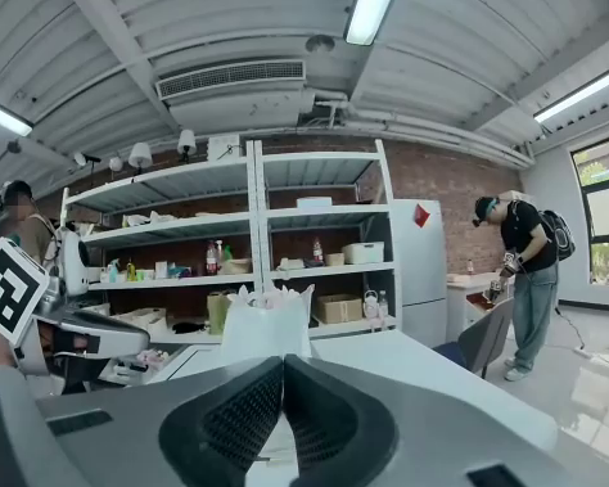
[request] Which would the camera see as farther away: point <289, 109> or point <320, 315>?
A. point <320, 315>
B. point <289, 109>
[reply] B
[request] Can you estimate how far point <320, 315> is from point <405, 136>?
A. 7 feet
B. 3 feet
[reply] A
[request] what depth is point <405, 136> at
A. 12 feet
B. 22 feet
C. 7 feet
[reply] C
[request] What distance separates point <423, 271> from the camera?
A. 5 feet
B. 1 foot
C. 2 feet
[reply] A
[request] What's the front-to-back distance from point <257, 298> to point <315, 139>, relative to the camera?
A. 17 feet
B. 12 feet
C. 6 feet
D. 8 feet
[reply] C
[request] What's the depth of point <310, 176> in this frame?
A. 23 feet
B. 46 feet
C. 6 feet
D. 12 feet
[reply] C
